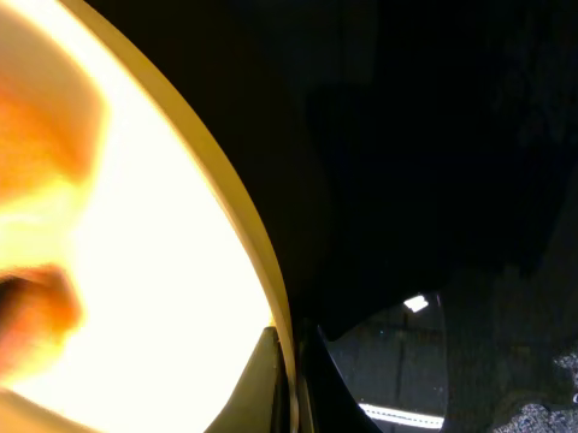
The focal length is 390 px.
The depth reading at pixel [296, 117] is 7 cm.
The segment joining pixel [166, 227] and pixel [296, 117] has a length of 4 cm.
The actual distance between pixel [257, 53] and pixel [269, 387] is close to 6 cm.
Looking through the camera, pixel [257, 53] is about 7 cm away.
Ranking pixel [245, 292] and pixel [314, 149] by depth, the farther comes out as pixel [245, 292].
